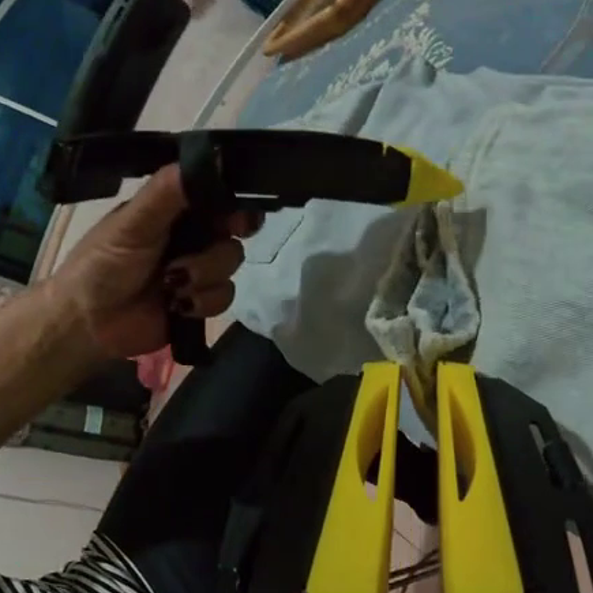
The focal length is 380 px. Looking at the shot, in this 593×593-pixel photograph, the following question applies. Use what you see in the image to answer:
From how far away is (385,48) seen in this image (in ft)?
2.354

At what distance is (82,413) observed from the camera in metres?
3.301

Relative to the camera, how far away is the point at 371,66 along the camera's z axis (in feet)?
2.362

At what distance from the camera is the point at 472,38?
501 mm

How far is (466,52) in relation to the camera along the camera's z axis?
0.496m

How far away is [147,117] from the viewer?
3463mm

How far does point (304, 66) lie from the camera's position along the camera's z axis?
1079 mm

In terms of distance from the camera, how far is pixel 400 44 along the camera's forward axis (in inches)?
26.60

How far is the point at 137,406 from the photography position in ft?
11.659
